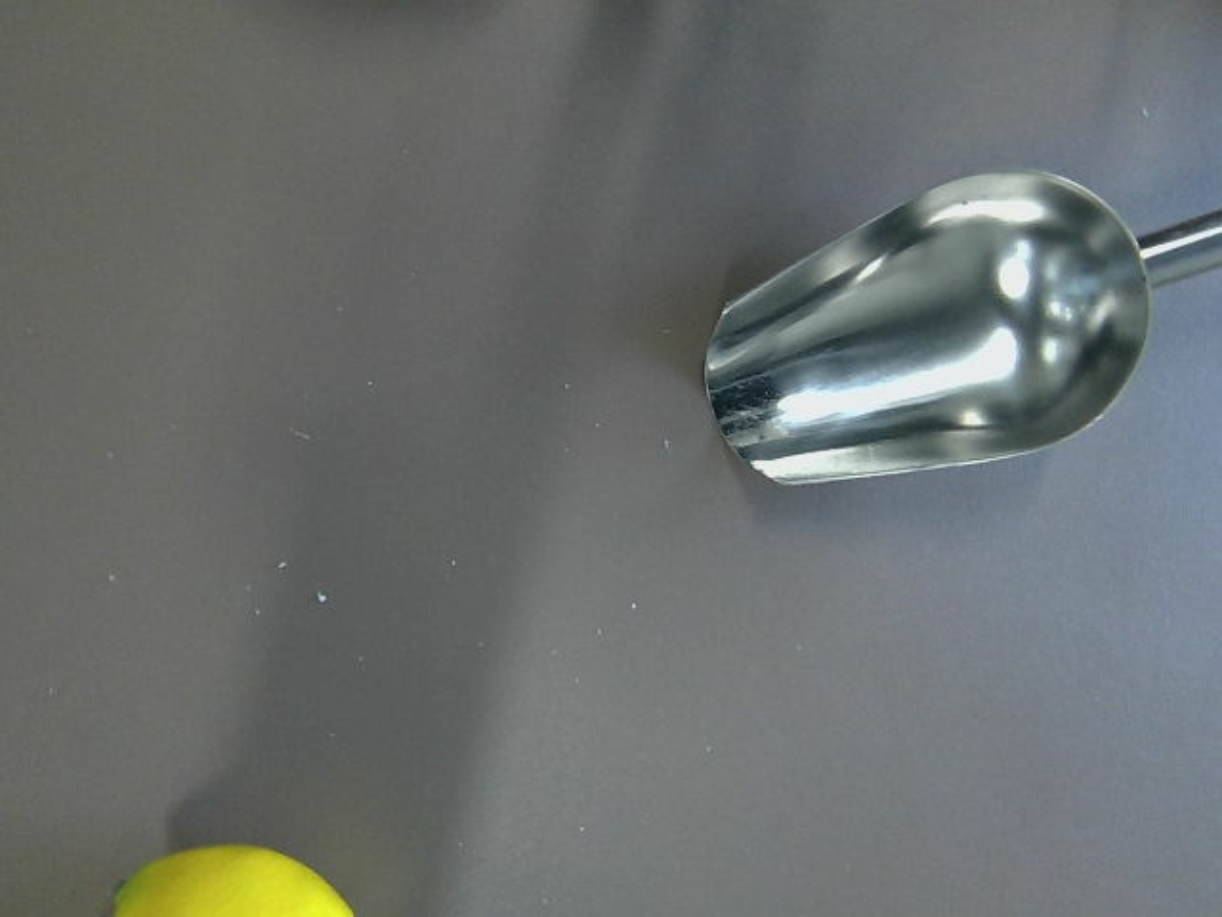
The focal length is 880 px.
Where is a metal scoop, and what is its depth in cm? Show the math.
Location: (969, 329)
Edge pixels: (707, 364), (1149, 290)
Size in pixels = √((1149 − 707)² + (364 − 290)²) = 448 px
True size ≈ 15.1 cm
Distance = focal length × true size / size in pixels = 880 × 15.1 / 448 = 29.7 cm
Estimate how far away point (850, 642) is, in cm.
33.3
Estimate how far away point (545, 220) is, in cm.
33.3
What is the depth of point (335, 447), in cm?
33.2
